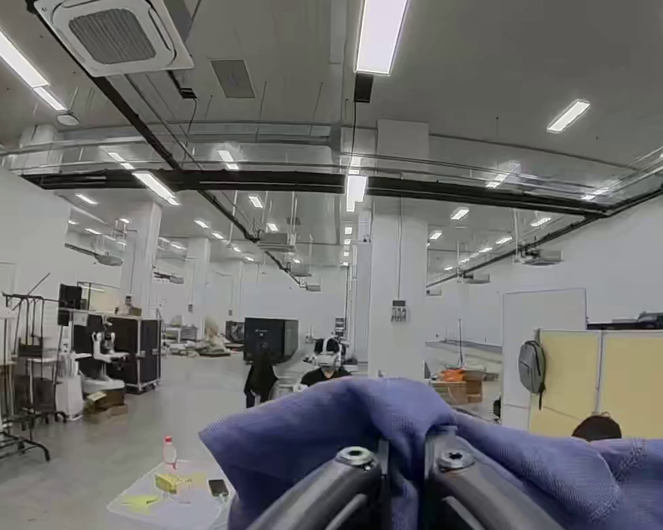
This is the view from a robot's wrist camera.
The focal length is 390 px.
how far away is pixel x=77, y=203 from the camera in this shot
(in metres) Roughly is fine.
Maybe 6.71 m.
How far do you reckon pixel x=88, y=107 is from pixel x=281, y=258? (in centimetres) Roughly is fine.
roughly 477 cm
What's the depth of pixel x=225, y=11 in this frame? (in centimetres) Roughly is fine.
The camera is 440 cm from pixel x=225, y=11.
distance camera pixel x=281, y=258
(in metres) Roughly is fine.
7.70 m.
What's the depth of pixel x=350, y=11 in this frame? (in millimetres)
I'd say 4150 mm.
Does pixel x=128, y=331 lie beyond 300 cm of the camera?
yes
